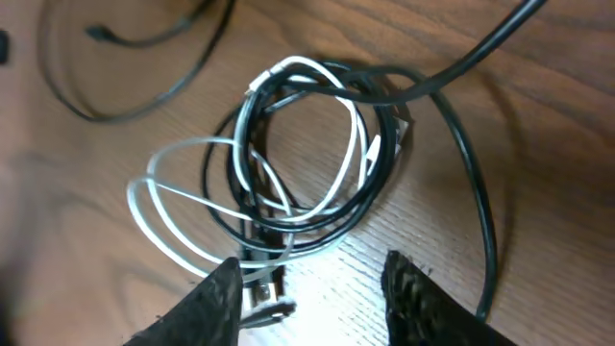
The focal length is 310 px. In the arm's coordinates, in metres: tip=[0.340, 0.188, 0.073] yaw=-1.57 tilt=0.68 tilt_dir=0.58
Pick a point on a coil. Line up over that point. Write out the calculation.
Coil: pixel (307, 153)
Where the gripper would land: (366, 252)
Offset right in the image ≈ -0.034 m
Offset up in the image ≈ 0.057 m
Image right, in the arm's axes = (cos(yaw), sin(yaw)) = (cos(-1.57), sin(-1.57)) = (0.001, -1.000)
Image up, in the arm's axes = (-sin(yaw), cos(yaw)) = (1.000, 0.001)
Move = offset right × image right + offset up × image up = -0.034 × (0.001, -1.000) + 0.057 × (1.000, 0.001) = (0.057, 0.034) m
Goal = tip + move = (0.340, 0.188) + (0.057, 0.034) = (0.397, 0.222) m
Length of the move = √(0.057² + 0.034²) = 0.066 m
Lined up to begin with (within 0.02 m)? 0.066 ≥ 0.02, so no
